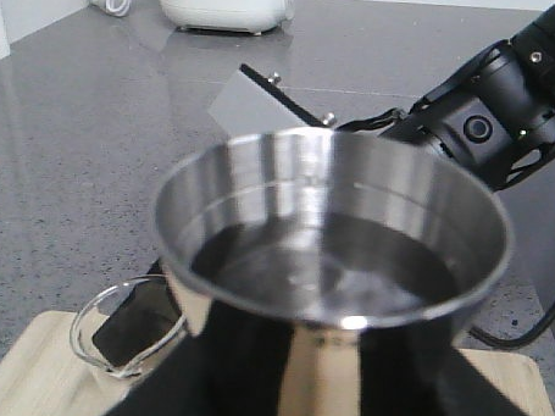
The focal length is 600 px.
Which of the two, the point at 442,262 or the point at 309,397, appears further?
the point at 442,262

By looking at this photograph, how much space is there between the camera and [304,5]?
1104 mm

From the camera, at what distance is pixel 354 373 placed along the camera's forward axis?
7.1 centimetres

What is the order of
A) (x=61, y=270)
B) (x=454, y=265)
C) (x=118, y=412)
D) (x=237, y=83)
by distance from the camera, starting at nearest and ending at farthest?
(x=118, y=412), (x=454, y=265), (x=237, y=83), (x=61, y=270)

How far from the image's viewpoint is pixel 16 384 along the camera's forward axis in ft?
0.978

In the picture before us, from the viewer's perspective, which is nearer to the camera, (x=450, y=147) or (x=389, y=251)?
(x=389, y=251)

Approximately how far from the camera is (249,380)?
77 millimetres

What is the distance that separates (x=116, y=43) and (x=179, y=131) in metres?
0.309

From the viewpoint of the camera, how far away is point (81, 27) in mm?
891

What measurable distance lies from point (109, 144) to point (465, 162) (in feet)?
1.239

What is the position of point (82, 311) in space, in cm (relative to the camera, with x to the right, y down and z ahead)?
(-10.6, 5.6, 34.1)

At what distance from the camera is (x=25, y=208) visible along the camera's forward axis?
46.4cm

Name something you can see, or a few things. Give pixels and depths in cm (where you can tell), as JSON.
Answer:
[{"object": "beaker", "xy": [120, 321]}, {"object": "jigger", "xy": [333, 229], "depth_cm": 11.2}]

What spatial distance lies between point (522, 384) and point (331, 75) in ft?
1.743

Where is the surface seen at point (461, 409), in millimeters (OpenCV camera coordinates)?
(23, 25, 74)

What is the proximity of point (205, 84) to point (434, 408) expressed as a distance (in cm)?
66.3

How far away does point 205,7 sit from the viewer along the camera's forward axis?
0.860 metres

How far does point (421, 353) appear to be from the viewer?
0.072 metres
